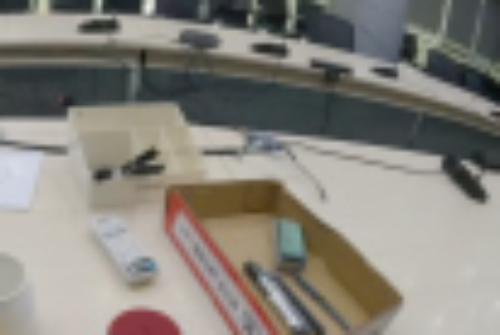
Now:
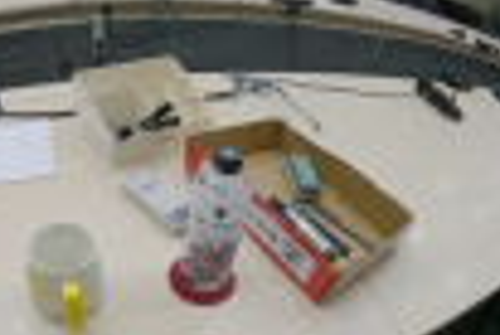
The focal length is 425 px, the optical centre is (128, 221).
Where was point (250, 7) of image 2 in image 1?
[287, 69]
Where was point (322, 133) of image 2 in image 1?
[325, 201]
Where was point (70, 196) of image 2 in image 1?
[37, 230]
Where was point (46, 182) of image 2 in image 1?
[18, 212]
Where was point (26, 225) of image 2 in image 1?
out of view
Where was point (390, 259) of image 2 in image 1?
out of view
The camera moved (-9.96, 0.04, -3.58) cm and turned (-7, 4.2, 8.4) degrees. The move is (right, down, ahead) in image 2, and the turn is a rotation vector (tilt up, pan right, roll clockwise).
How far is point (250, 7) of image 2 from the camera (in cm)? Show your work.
Same point in image 1: (287, 69)
Lens distortion: too large to triangulate
Depth: about 196.7 cm
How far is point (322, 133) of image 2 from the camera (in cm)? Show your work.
Same point in image 1: (325, 201)
Lens distortion: too large to triangulate
Depth: about 88.1 cm
